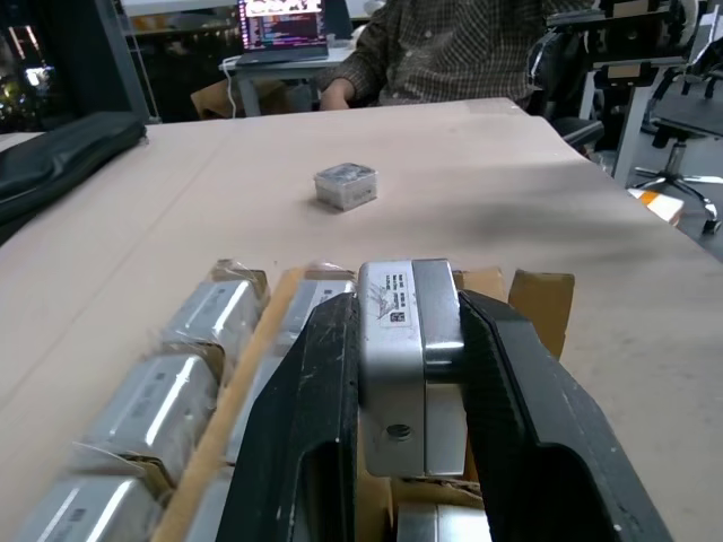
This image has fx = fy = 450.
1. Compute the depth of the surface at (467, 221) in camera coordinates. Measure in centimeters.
31.5 centimeters.
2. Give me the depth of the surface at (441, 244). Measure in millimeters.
290 millimeters.
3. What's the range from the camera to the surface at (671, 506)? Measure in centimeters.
13.7 centimeters.
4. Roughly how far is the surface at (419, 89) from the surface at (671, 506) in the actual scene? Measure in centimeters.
79.2 centimeters.
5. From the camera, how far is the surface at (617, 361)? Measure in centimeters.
19.1 centimeters.
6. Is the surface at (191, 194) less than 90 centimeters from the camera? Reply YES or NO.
YES.
